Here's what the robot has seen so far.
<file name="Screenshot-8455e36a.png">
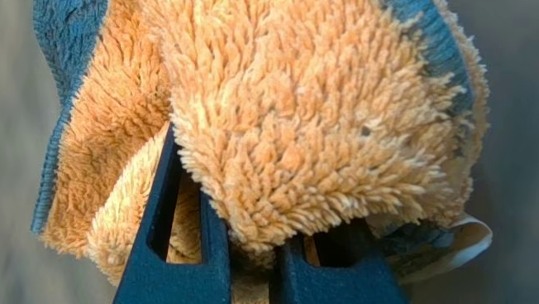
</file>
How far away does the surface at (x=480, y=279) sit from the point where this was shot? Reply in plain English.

Estimated at 0.132 m.

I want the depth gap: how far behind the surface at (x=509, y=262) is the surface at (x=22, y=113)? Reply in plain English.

Close to 0.053 m.

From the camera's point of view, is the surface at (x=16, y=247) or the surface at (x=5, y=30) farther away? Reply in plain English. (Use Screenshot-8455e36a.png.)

The surface at (x=16, y=247) is the farther one.

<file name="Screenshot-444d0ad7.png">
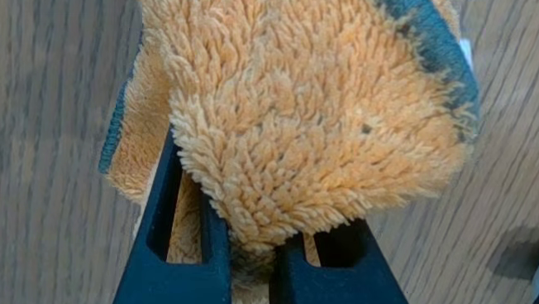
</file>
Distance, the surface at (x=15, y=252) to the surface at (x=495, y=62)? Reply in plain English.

roughly 0.254 m

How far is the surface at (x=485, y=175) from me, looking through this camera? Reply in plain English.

The depth is 0.281 m.

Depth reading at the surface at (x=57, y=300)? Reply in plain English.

Approximately 0.292 m.

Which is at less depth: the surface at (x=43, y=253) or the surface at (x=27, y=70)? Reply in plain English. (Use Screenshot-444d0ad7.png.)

The surface at (x=27, y=70) is closer to the camera.

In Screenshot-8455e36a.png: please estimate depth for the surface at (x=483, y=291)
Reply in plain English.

Roughly 0.133 m.

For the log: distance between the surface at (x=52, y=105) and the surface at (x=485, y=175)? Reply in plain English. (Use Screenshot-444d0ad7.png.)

roughly 0.211 m

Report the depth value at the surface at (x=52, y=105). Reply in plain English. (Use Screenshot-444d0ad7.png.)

Looks like 0.234 m.

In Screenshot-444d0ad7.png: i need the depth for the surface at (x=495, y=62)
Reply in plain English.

Looks like 0.251 m.

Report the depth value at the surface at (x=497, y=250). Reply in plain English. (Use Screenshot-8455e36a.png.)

Looks like 0.128 m.

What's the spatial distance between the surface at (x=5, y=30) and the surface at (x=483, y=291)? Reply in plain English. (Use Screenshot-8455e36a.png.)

roughly 0.158 m

